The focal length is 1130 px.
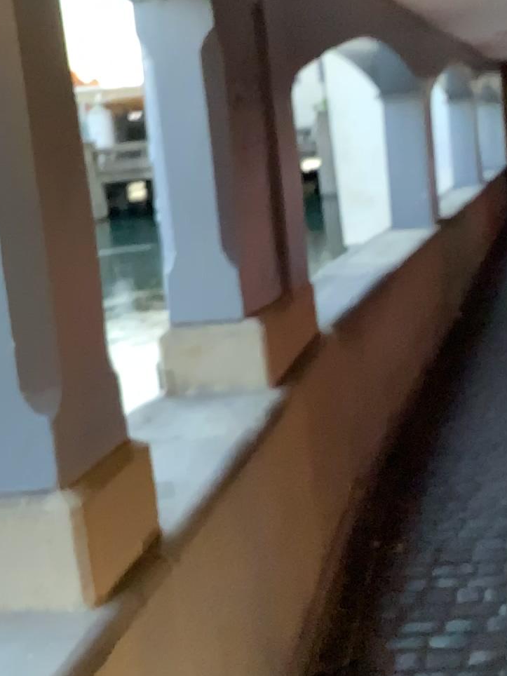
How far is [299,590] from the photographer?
10.0 feet

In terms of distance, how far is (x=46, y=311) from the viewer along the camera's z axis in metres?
1.76

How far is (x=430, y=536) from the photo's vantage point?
12.4 feet

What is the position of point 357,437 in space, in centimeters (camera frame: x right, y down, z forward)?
(39, 37, 423)

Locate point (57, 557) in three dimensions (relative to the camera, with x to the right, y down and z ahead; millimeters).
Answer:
(-298, 335, 1775)

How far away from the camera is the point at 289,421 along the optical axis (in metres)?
3.14

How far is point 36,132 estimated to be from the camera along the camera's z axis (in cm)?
172

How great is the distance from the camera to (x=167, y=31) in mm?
2921

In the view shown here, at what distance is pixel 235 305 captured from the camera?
3.22 metres

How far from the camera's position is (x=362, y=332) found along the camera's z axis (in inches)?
181

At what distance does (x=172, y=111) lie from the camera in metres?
2.98

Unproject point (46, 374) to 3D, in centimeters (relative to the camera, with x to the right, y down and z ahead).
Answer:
(-32, 5, 177)
